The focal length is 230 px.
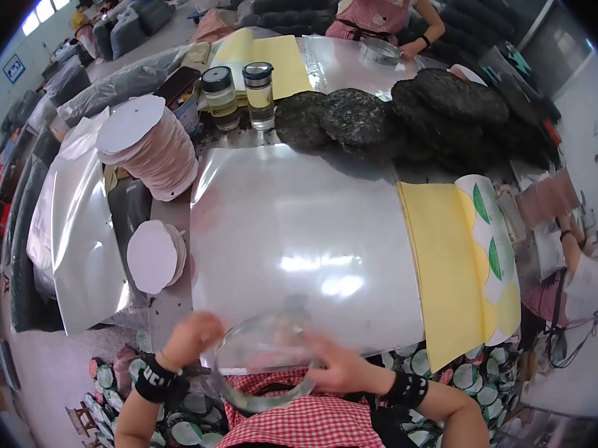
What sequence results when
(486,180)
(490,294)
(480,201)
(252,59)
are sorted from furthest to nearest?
1. (252,59)
2. (486,180)
3. (480,201)
4. (490,294)

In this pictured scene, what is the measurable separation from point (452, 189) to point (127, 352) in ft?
6.398

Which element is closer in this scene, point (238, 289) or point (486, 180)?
point (238, 289)

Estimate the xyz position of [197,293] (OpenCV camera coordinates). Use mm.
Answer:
(-228, 153, 459)

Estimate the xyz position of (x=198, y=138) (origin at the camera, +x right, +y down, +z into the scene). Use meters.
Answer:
(-0.292, -0.253, 0.591)

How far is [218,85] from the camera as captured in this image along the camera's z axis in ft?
1.481

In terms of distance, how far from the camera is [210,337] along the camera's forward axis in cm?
37.1

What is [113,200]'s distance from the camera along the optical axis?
19.88 inches

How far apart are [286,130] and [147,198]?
423 millimetres

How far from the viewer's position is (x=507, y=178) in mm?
621

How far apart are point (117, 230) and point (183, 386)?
1.033m

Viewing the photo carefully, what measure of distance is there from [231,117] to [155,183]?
0.975 feet

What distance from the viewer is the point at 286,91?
769 mm

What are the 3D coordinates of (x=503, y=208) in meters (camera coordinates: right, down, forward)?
(0.636, -0.062, 0.498)

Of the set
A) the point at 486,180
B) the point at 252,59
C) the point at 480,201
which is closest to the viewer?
the point at 480,201

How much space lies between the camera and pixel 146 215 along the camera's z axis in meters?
0.515

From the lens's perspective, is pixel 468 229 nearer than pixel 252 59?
Yes

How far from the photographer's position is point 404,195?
53.2cm

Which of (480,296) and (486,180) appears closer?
(480,296)

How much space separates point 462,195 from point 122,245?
0.938 m

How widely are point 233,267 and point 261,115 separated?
0.402 m

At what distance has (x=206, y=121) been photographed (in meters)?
0.621

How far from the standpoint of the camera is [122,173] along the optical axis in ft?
1.744
